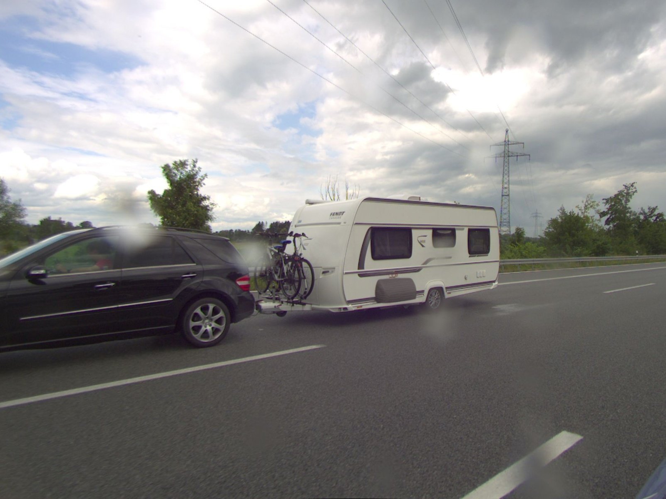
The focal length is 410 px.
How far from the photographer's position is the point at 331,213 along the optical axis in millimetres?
9189

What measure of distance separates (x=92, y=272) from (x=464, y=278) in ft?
25.6

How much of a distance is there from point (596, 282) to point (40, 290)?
18097 mm

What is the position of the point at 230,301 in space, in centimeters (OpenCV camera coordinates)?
(-158, 78, 653)

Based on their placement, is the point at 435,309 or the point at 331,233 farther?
the point at 435,309

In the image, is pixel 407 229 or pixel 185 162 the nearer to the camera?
pixel 407 229

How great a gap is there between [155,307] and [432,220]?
600cm

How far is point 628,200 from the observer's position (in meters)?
70.1

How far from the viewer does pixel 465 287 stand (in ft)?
33.0

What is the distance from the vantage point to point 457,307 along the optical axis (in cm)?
985

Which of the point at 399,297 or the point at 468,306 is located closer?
the point at 399,297

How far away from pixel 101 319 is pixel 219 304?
1552 millimetres

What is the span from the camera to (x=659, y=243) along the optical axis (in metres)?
65.5

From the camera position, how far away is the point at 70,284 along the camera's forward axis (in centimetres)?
522

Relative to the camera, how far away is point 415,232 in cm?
902

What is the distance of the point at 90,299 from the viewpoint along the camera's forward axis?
5.39 m

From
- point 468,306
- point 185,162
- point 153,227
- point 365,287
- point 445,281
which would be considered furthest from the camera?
point 185,162

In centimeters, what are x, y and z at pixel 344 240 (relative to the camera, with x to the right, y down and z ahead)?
(24, -17, 828)

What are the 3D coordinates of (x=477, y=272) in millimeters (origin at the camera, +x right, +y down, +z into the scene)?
(3686, 576, 10352)

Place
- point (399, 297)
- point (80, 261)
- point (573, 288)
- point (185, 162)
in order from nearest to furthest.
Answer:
point (80, 261)
point (399, 297)
point (573, 288)
point (185, 162)

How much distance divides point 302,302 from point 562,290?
9.96 meters

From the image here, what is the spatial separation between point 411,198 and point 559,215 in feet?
136

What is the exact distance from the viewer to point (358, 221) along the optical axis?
8.16m
